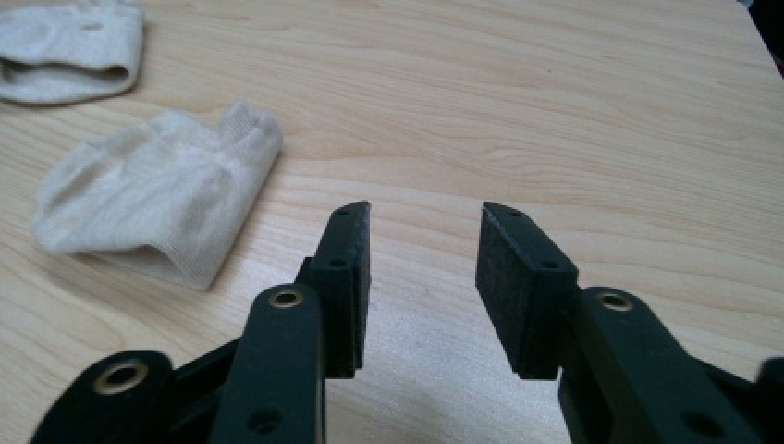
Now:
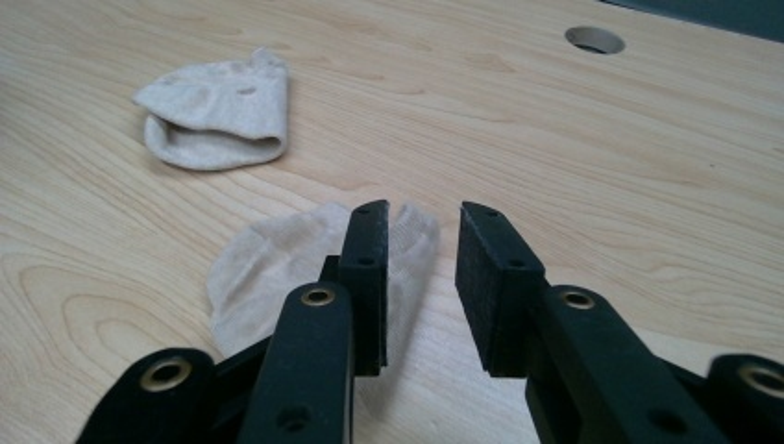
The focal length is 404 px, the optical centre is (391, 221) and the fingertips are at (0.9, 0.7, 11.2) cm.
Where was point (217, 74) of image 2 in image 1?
[59, 14]
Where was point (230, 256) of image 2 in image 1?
[63, 169]
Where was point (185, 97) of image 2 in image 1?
[20, 33]
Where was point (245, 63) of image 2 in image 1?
[90, 3]
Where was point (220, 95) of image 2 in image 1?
[61, 31]
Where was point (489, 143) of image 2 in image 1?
[346, 65]
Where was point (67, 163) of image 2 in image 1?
out of view
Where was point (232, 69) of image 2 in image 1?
[78, 10]
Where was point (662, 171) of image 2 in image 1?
[505, 77]
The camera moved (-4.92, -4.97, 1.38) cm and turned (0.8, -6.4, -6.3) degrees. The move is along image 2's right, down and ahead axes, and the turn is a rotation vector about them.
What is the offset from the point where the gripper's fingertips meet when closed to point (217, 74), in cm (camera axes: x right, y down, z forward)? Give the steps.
Same point in image 1: (59, 14)
Lens distortion: small
With the camera's turn undone = (59, 14) rotated by (-0.8, 6.4, 6.3) degrees = (152, 7)
Parallax in y = 7 - 74 = -67 px
Pixels from centre = 7 - 221 = -214 px
Depth = (focal length * move down - pixels from centre * move ahead) / parallax = (404 * (-4.97) - (-214) * 1.38) / (-67) = (-2007.88 - (-295.32)) / (-67) = -1712.56 / (-67) = 25.6 cm
Right of the camera = (x - centre x) * depth / focal length = (217 - 391) * 25.6 / 404 = -11.0 cm
Down from the camera = (y - centre y) * depth / focal length = (74 - 221) * 25.6 / 404 = -9.3 cm
From the fingertips = (right, down, depth) - fingertips = (-11.0, -9.3, 25.6) - (0.9, 0.7, 11.2) = (-11.9, -10.0, 14.4) cm
Would closing now pinch that exact spot? no
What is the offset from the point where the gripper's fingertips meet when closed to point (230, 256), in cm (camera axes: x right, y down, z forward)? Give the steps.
Same point in image 1: (63, 169)
Lens distortion: small
With the camera's turn undone = (63, 169) rotated by (-0.8, 6.4, 6.3) degrees = (139, 148)
Parallax in y = 148 - 256 = -108 px
Pixels from centre = 148 - 221 = -73 px
Depth = (focal length * move down - pixels from centre * move ahead) / parallax = (404 * (-4.97) - (-73) * 1.38) / (-108) = (-2007.88 - (-100.74)) / (-108) = -1907.14 / (-108) = 17.7 cm
Right of the camera = (x - centre x) * depth / focal length = (230 - 391) * 17.7 / 404 = -7.1 cm
Down from the camera = (y - centre y) * depth / focal length = (256 - 221) * 17.7 / 404 = 1.5 cm
From the fingertips = (right, down, depth) - fingertips = (-7.1, 1.5, 17.7) - (0.9, 0.7, 11.2) = (-8.0, 0.8, 6.5) cm
Would closing now pinch that exact spot? no
